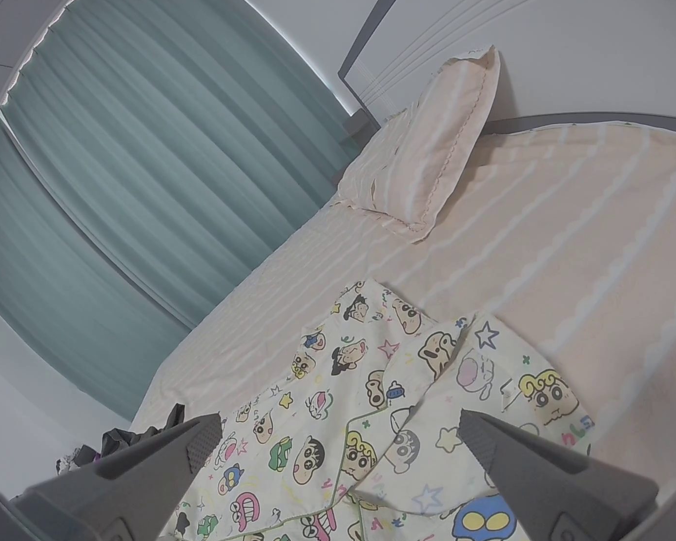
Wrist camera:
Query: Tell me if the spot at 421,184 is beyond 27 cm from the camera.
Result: yes
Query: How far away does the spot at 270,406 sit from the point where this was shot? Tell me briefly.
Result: Depth: 35.2 cm.
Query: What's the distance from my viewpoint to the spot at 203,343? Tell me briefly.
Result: Depth: 96.3 cm.
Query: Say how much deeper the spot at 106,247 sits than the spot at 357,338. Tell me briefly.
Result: It's 100.7 cm deeper.
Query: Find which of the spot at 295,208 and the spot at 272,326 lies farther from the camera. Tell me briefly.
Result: The farther one is the spot at 295,208.
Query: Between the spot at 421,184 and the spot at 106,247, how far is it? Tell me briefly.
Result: Roughly 194.0 cm in a straight line.
